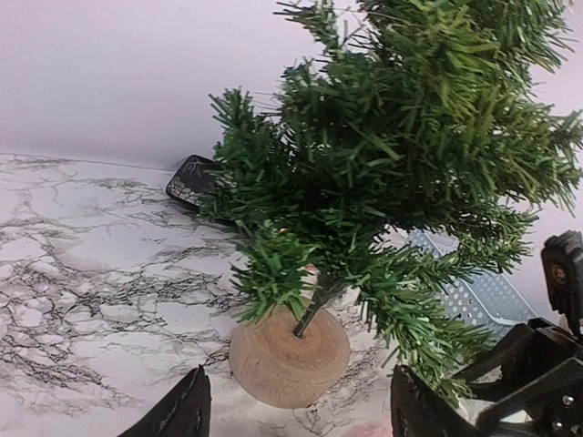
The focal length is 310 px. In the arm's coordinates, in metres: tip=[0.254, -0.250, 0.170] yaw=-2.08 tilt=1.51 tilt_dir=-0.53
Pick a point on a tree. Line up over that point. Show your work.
Tree: pixel (414, 127)
Going straight down, the gripper lands: below the picture
Gap right in the picture: about 0.014 m
Gap up in the picture: about 0.064 m
Picture right, in the arm's axes = (cos(yaw), sin(yaw)) = (cos(-2.08), sin(-2.08)) = (-0.487, -0.873)
Picture up, in the arm's axes = (-sin(yaw), cos(yaw)) = (0.873, -0.487)
Move = gap right * picture right + gap up * picture up = 0.014 * (-0.487, -0.873) + 0.064 * (0.873, -0.487) = (0.049, -0.043) m
Goal = tip + move = (0.254, -0.250) + (0.049, -0.043) = (0.303, -0.293) m
Distance to move = sqrt(0.049^2 + (-0.043)^2) = 0.065 m
Lined up to begin with (within 0.02 m)? 0.065 >= 0.02, so no
